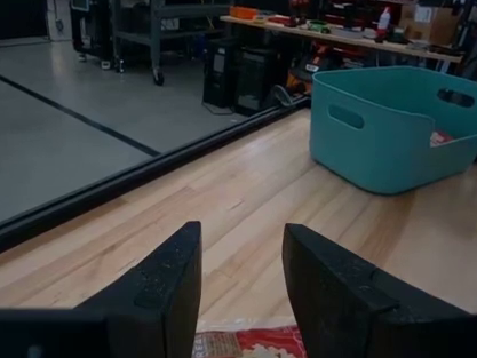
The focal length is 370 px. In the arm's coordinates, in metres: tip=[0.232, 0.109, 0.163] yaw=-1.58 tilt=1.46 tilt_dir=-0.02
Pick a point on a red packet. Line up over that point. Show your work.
Red packet: pixel (262, 351)
Spot straight below the gripper: below the picture
Error right in the picture ~ 0.040 m
Error up in the picture ~ 0.082 m
Picture right, in the arm's axes = (cos(yaw), sin(yaw)) = (cos(-1.58), sin(-1.58)) = (-0.009, -1.000)
Picture up, in the arm's axes = (-sin(yaw), cos(yaw)) = (1.000, -0.009)
Move = error right * picture right + error up * picture up = 0.040 * (-0.009, -1.000) + 0.082 * (1.000, -0.009) = (0.082, -0.041) m
Target = tip + move = (0.232, 0.109) + (0.082, -0.041) = (0.314, 0.068) m
Distance to move = sqrt(0.082**2 + (-0.041)**2) = 0.092 m
Lined up before the move (within 0.02 m)? 0.092 >= 0.02, so no
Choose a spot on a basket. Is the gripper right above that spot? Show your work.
Basket: pixel (389, 138)
Spot straight below the gripper: below the picture
Error right in the picture ~ 0.205 m
Error up in the picture ~ 0.320 m
Picture right, in the arm's axes = (cos(yaw), sin(yaw)) = (cos(-1.58), sin(-1.58)) = (-0.009, -1.000)
Picture up, in the arm's axes = (-sin(yaw), cos(yaw)) = (1.000, -0.009)
Move = error right * picture right + error up * picture up = 0.205 * (-0.009, -1.000) + 0.320 * (1.000, -0.009) = (0.318, -0.208) m
Target = tip + move = (0.232, 0.109) + (0.318, -0.208) = (0.550, -0.099) m
Distance to move = sqrt(0.318**2 + (-0.208)**2) = 0.380 m
Lined up (within 0.02 m)? 0.380 >= 0.02, so no
